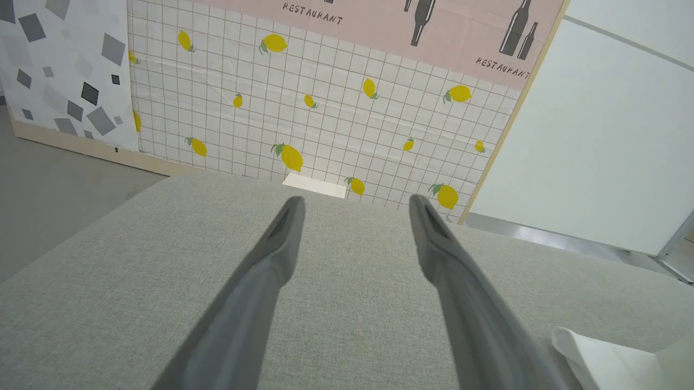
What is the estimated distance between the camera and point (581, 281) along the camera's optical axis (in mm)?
395

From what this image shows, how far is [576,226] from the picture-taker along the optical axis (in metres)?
1.179

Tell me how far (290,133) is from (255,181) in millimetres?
483

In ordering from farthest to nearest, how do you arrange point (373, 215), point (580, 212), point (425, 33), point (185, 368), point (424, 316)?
point (580, 212), point (425, 33), point (373, 215), point (424, 316), point (185, 368)

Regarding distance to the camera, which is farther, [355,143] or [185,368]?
[355,143]

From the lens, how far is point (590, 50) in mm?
885

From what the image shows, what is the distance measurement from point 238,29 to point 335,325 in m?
0.846

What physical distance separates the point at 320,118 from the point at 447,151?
43.2 centimetres

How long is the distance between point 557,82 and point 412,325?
1100 millimetres

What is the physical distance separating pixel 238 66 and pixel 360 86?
0.379 m

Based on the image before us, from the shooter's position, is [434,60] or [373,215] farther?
[434,60]

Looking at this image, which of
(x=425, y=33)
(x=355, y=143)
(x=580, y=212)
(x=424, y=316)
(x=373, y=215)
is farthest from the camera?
(x=580, y=212)

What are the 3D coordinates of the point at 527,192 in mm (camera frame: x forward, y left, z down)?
(1120, -778, 28)

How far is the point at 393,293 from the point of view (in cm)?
28.3

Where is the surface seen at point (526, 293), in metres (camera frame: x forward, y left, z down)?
(0.333, -0.232, 0.138)

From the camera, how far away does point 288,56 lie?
0.797 metres

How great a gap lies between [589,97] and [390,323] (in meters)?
1.195

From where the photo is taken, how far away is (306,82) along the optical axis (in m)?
0.826

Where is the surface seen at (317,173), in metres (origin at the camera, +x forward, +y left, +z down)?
(0.954, 0.095, -0.045)

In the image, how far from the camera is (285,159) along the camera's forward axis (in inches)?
37.07

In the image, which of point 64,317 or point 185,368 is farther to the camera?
point 64,317

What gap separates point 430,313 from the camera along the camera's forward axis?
0.271 meters

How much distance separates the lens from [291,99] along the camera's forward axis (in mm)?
851
